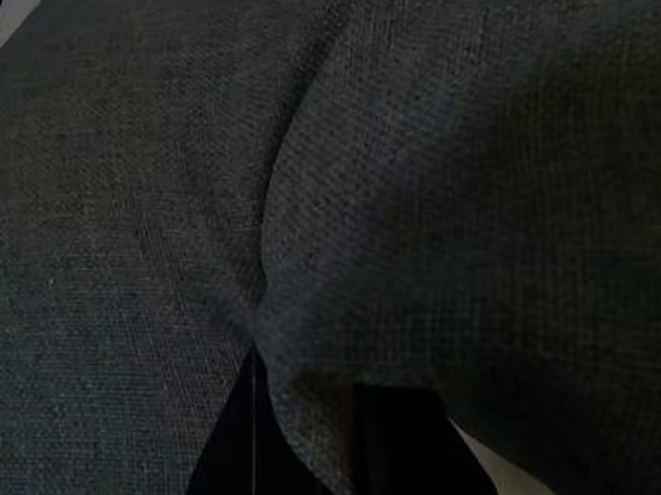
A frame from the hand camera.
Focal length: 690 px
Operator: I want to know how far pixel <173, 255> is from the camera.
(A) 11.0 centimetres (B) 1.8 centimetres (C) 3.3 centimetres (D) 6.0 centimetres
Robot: (A)
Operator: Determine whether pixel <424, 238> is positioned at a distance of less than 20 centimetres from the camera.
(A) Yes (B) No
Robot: (A)
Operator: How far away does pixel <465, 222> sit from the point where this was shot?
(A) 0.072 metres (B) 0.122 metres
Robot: (A)
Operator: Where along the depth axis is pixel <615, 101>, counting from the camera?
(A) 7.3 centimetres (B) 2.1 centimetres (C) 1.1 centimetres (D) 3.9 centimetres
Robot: (A)
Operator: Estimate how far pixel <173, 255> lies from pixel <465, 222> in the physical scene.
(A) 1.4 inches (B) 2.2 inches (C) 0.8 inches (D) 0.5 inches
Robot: (B)
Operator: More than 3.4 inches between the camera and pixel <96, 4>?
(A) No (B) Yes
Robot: (B)
